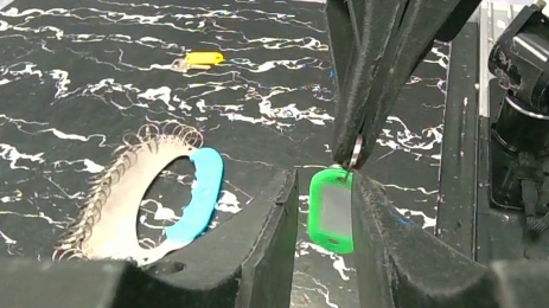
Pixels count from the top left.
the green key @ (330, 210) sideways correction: 0.2 cm right
